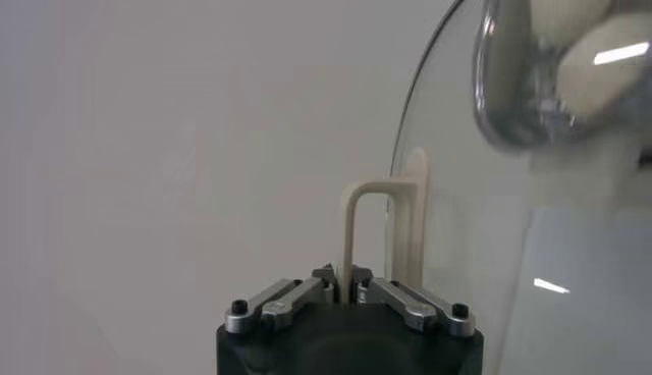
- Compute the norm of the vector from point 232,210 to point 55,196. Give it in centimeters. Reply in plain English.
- The distance of point 232,210 from point 55,196 is about 30.5 cm.
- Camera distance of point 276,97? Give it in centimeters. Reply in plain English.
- The depth of point 276,97 is 55.8 cm.
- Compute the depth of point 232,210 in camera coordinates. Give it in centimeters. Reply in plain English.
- The estimated depth of point 232,210 from the camera is 56.9 cm.
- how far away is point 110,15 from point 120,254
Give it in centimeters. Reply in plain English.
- Point 110,15 lies at a distance from point 120,254 of about 40.5 cm.
